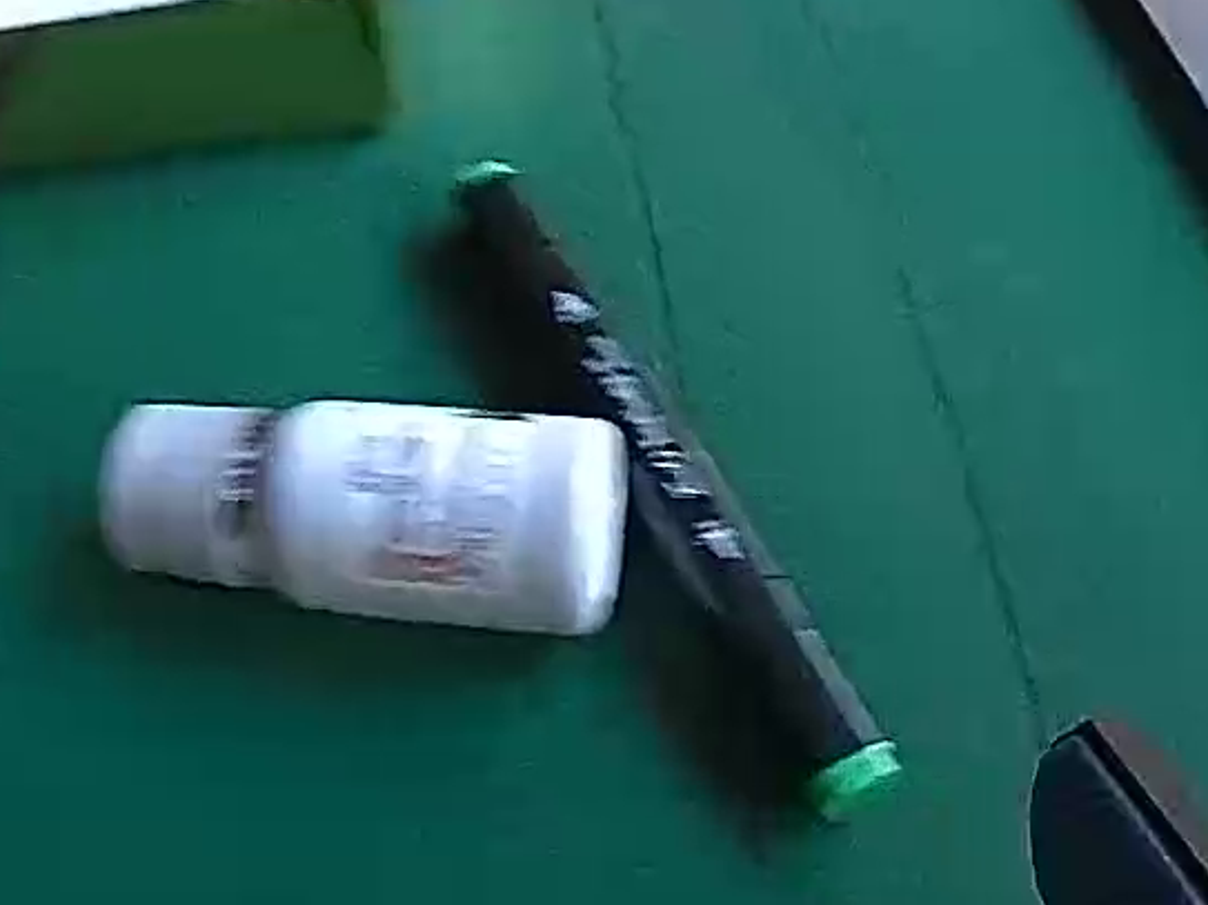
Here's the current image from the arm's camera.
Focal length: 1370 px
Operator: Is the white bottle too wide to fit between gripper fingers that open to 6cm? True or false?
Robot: false
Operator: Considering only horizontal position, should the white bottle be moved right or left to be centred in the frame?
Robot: right
